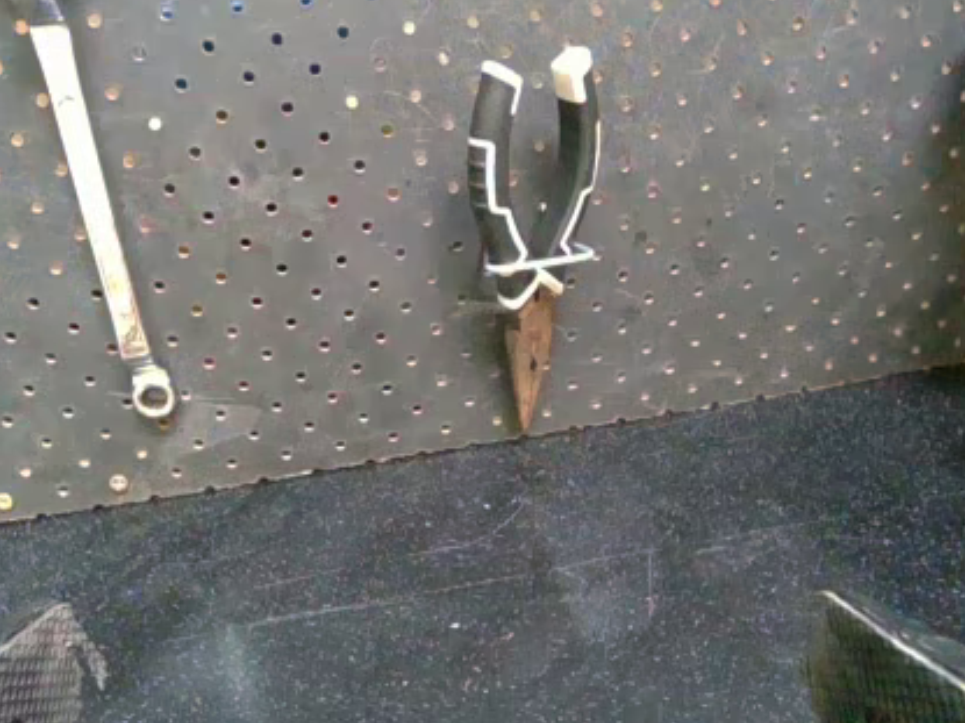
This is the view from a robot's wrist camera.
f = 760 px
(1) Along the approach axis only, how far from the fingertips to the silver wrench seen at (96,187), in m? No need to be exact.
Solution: 0.21m
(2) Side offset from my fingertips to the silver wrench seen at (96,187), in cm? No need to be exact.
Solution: Left: 14cm
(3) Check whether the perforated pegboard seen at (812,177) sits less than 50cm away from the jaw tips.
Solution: Yep
